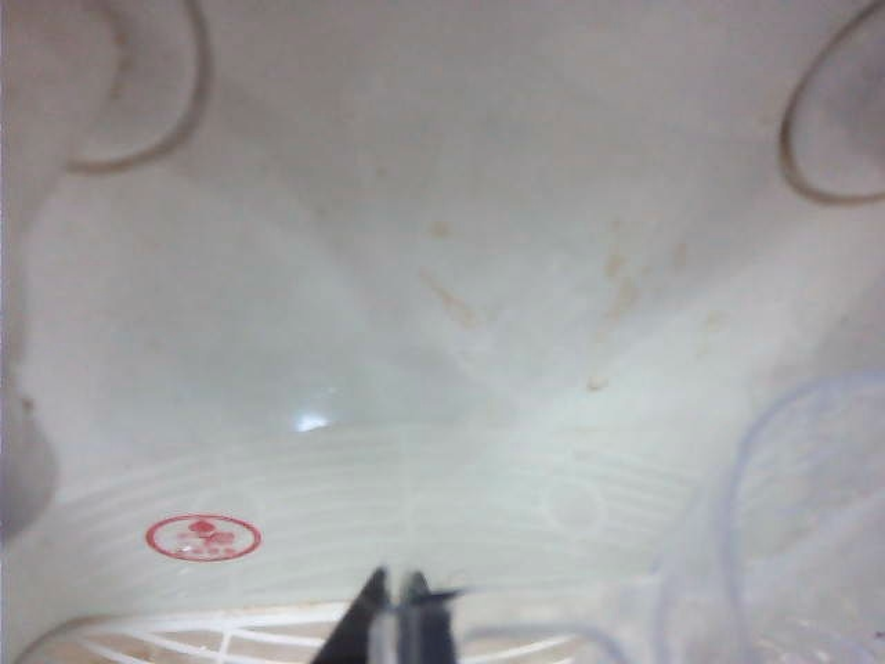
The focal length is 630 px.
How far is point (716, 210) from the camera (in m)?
0.092
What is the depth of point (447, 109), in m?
0.076
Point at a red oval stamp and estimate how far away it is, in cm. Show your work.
Position in the image: (198, 538)
Opposite edges: (145, 538), (260, 538)
Span in pixels = 260 - 145 = 115 px
True span ≈ 2.7 cm
Distance = focal length × true span / span in pixels = 630 × 2.7 / 115 = 14.8 cm
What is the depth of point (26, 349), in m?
0.100
